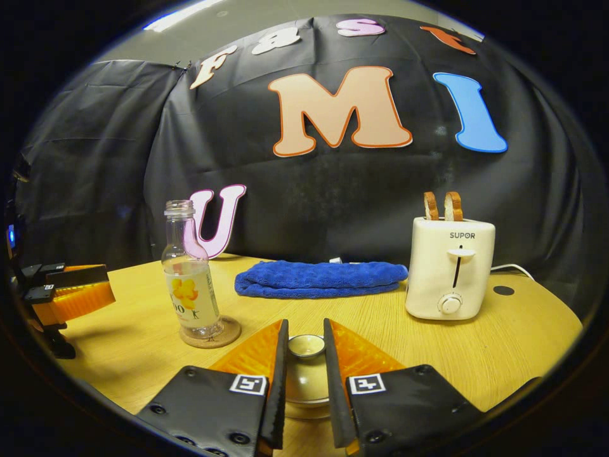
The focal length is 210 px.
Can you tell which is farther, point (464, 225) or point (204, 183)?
point (204, 183)

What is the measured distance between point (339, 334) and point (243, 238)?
65.2cm

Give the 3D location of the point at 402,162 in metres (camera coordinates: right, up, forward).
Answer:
(0.251, 0.194, 0.459)

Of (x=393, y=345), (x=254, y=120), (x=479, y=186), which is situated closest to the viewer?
(x=393, y=345)

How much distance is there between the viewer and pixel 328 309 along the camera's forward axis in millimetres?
331

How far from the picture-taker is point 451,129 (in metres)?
0.371

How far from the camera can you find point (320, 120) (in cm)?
51.2

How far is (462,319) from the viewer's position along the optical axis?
0.211m

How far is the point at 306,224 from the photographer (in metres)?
0.619

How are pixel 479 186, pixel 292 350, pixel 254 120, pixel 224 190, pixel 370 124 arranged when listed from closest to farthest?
pixel 292 350, pixel 479 186, pixel 370 124, pixel 254 120, pixel 224 190

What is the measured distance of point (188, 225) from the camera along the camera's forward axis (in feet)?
0.715

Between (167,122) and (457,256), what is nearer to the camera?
(457,256)

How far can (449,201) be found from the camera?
31.7 cm

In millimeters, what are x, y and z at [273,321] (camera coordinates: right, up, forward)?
(-51, -166, 290)

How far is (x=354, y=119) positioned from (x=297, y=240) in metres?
0.451

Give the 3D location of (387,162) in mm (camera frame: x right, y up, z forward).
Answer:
(216, 196, 475)

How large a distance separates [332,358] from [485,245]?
259 millimetres

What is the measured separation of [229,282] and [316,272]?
8.63 inches

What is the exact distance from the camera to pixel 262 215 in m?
0.669

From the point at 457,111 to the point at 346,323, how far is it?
639mm

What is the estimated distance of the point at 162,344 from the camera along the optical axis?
0.613ft

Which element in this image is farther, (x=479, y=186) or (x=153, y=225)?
(x=153, y=225)

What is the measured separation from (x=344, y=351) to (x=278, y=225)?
58.1 centimetres
